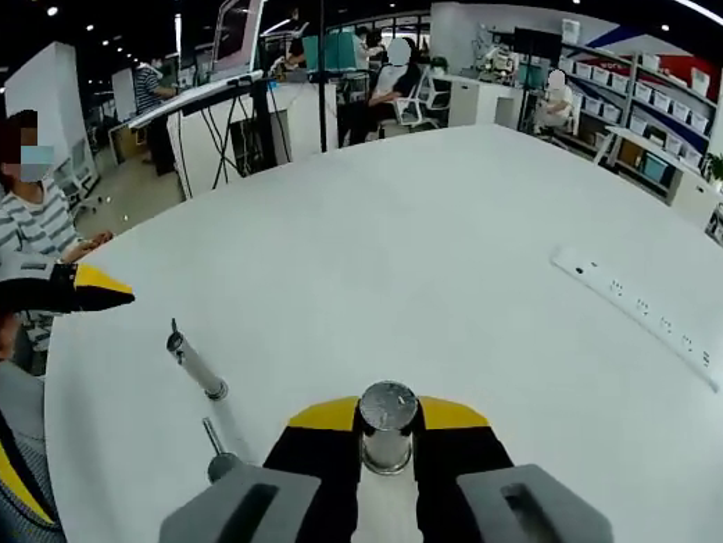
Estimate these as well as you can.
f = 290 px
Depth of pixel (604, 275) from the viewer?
Roughly 26.9 cm.
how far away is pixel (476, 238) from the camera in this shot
Roughly 32.3 cm.
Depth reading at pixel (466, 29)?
Roughly 376.5 cm.
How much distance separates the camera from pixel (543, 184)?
Roughly 46.1 cm.
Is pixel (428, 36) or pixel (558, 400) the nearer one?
Pixel (558, 400).
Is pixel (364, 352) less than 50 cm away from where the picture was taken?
Yes.
